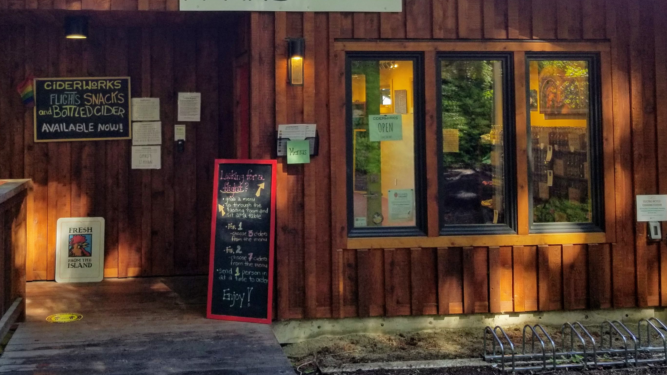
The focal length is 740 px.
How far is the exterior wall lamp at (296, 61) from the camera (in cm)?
589.9
